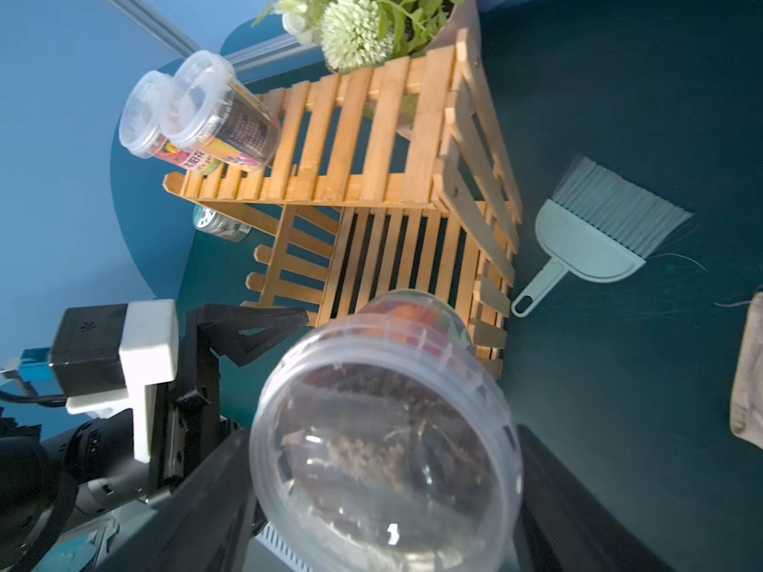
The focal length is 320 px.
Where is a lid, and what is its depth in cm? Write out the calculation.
Location: (196, 112)
Edge pixels: (186, 149), (210, 52)
Size in pixels = √((210 - 186)² + (149 - 52)²) = 100 px
Physical size ≈ 6.7 cm
Distance from the camera = focal length × physical size / size in pixels = 320 × 6.7 / 100 = 21.4 cm
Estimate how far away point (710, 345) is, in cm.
31.9
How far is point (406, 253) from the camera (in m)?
0.49
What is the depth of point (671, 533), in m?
0.30
